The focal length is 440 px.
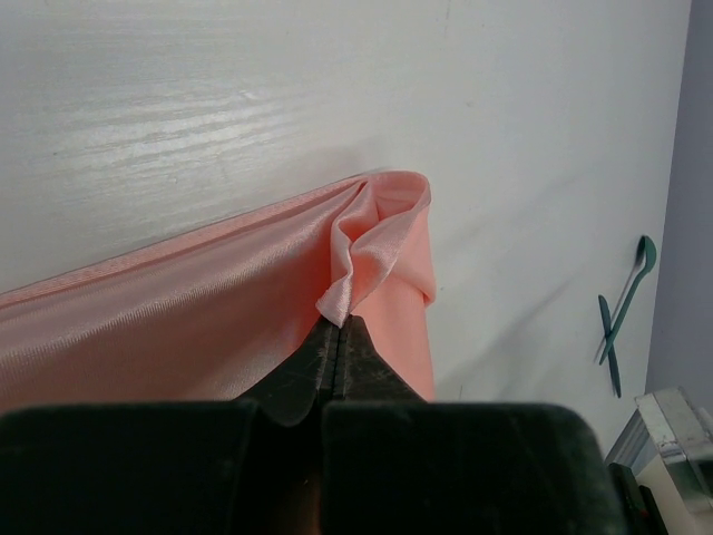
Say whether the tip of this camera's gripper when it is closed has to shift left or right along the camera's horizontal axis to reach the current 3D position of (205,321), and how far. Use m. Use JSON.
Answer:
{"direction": "left", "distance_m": 0.045}

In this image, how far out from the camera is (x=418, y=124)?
7.94 inches

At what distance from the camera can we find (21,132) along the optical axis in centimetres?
10.3

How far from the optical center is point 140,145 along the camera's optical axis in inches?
4.77

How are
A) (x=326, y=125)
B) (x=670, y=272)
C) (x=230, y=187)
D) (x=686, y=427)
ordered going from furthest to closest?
(x=670, y=272) → (x=686, y=427) → (x=326, y=125) → (x=230, y=187)

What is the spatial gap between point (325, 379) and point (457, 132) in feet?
0.573

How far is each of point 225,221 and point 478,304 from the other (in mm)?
175

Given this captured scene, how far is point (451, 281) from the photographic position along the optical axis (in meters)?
0.243

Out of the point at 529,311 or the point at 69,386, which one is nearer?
the point at 69,386

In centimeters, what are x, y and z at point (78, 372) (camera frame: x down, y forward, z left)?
(2.8, 12.1, 7.9)

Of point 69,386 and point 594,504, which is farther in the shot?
point 69,386

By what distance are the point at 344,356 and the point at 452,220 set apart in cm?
15.0

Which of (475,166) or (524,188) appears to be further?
(524,188)

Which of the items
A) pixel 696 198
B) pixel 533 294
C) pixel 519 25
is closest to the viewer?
pixel 519 25

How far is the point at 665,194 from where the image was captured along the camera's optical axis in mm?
555

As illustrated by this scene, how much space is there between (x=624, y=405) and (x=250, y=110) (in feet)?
2.109

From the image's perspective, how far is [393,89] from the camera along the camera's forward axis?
18.7 centimetres

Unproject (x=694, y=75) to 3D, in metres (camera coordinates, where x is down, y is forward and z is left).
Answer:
(-0.243, 0.529, -0.410)

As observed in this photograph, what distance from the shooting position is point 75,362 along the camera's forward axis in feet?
0.391

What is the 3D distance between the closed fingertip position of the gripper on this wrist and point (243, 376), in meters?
0.043

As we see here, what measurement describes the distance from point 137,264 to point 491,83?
0.205m

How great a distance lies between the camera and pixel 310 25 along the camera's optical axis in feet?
0.502

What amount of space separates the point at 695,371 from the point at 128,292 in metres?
0.776

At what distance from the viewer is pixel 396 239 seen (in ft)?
0.552

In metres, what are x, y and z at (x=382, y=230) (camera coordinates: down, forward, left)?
(-0.017, 0.170, -0.009)

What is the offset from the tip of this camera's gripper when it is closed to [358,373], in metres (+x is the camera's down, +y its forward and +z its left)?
(0.004, -0.060, -0.006)

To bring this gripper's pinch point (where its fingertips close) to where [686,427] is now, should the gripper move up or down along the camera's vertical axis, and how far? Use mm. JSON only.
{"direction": "down", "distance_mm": 54}
